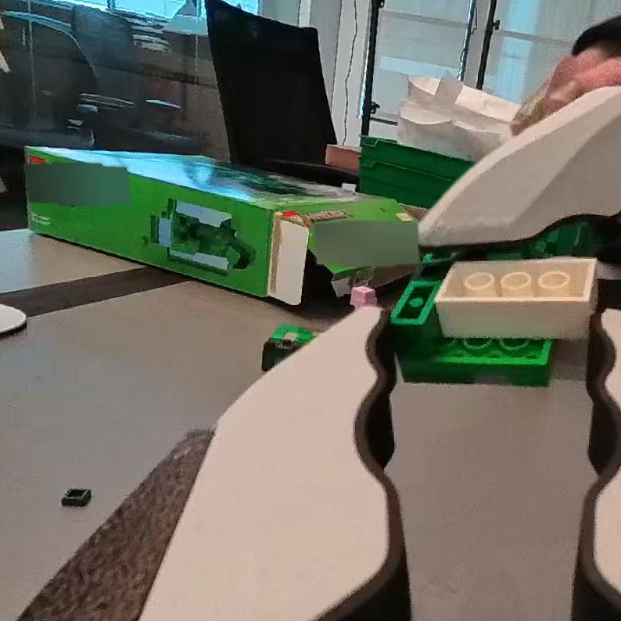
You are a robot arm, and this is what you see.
**Question:** Guess how far the point at <87, 455> is from the lens.
**Answer:** The camera is 0.313m from the point at <87, 455>.

**Question:** Okay, the point at <573, 146> versus the point at <227, 41>: which one's closer to the camera?
**Answer:** The point at <573, 146> is closer to the camera.

**Question:** Where along the depth axis is the point at <245, 619>, counting from the camera?
**Answer:** It's roughly 0.069m from the lens.

